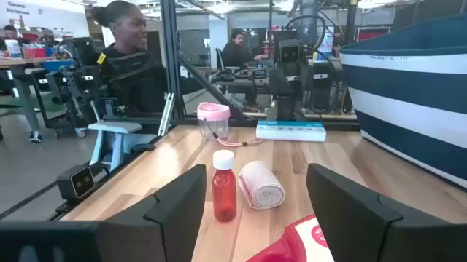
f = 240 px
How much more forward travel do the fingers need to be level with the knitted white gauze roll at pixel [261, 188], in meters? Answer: approx. 0.217 m
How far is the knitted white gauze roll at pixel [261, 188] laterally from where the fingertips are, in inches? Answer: right by 1.1 in
